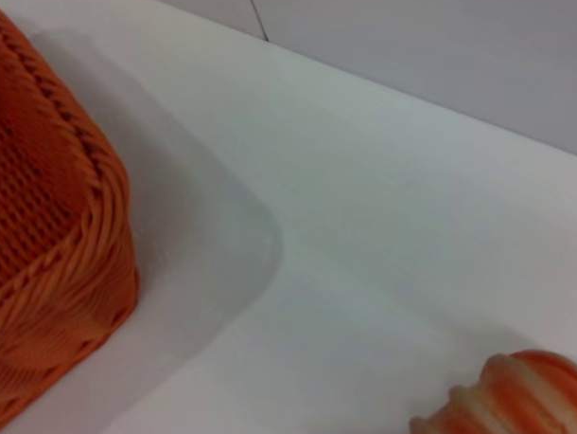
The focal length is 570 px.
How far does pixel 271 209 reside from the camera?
29.9 centimetres

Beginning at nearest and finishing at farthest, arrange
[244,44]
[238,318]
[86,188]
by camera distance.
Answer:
1. [86,188]
2. [238,318]
3. [244,44]

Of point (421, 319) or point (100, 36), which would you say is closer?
point (421, 319)

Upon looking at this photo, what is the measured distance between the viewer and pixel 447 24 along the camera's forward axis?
0.859ft

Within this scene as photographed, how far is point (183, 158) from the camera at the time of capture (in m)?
0.335

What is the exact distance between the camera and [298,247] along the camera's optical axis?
0.283 m

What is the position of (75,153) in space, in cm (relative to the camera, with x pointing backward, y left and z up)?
(-22.1, 8.1, 2.4)

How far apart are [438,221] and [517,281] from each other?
0.045 meters

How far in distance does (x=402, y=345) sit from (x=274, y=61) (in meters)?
0.198

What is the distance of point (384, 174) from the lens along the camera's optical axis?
0.293 m

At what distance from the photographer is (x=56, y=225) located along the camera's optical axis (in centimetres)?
31.5

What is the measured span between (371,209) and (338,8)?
0.109 m

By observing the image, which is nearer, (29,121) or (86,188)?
(86,188)

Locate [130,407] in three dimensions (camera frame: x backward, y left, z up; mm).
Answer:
(-262, 71, -86)

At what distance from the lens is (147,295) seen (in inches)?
11.47

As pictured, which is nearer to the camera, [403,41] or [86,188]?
[86,188]

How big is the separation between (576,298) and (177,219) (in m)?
0.197

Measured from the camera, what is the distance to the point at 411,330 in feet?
0.810

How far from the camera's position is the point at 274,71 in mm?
353

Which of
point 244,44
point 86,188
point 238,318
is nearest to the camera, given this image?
point 86,188

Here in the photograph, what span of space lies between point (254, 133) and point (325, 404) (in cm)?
16.0

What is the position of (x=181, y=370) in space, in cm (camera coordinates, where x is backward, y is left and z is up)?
(-26.5, 4.9, -7.0)

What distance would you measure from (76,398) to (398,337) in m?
0.151
